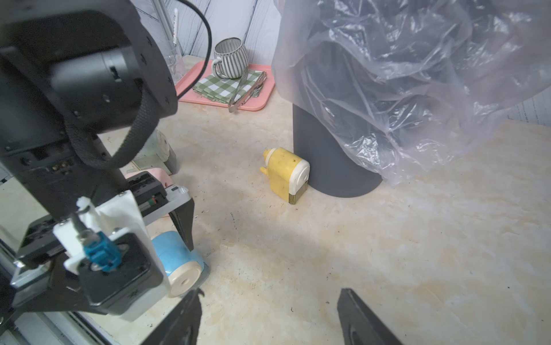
How far should the jaws open to grab the striped mug? Answer in centimeters. Return JSON.

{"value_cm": 9.1}

How far away does the green checked cloth sit from the point where this was shot? Answer in centimeters. Return JSON.

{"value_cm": 54.9}

How far is the striped mug from where the picture was taken? Answer in centimeters. Return JSON.

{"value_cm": 53.4}

